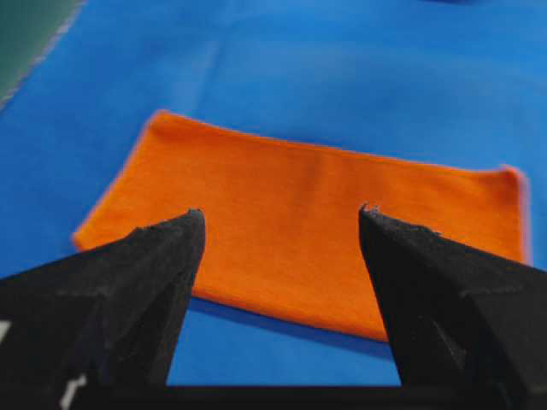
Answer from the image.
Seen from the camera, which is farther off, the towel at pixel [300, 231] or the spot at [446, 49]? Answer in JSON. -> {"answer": "spot at [446, 49]"}
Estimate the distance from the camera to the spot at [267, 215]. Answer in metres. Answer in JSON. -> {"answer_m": 0.398}
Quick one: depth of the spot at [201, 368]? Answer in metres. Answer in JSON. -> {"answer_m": 0.326}
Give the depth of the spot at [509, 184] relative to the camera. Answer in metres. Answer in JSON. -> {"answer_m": 0.407}
